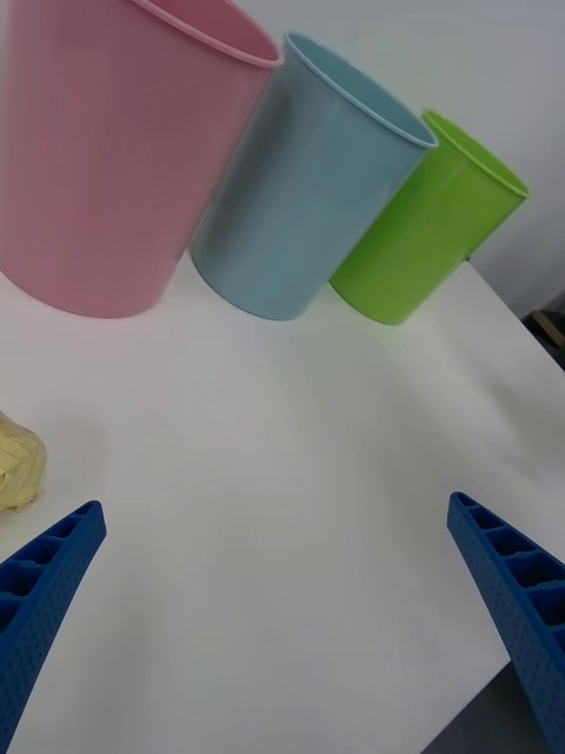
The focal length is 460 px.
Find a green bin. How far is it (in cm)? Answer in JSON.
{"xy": [423, 229], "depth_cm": 53.5}
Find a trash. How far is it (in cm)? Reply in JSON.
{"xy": [18, 468], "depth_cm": 21.9}
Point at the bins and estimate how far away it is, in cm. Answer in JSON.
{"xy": [312, 177], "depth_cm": 39.1}
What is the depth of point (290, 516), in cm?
34.5
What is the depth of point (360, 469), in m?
0.420
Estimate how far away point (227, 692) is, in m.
0.250
